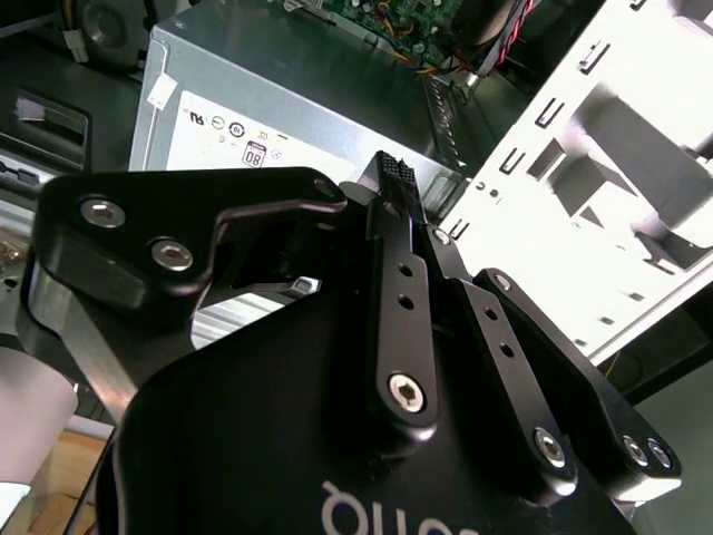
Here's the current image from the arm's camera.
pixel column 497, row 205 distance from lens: 189 millimetres
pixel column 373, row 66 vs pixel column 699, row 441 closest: pixel column 373, row 66
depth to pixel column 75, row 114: 191 millimetres
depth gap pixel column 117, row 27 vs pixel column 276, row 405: 238 millimetres
